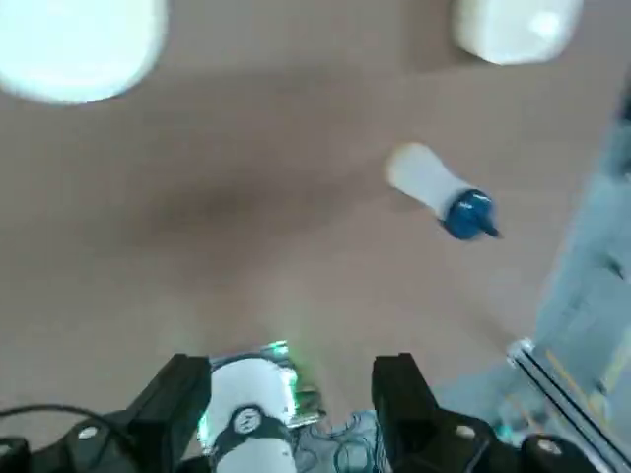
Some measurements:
The physical width of the sauce bottle comes out to 49 millimetres.
The estimated depth of the sauce bottle from the camera is 479 millimetres.
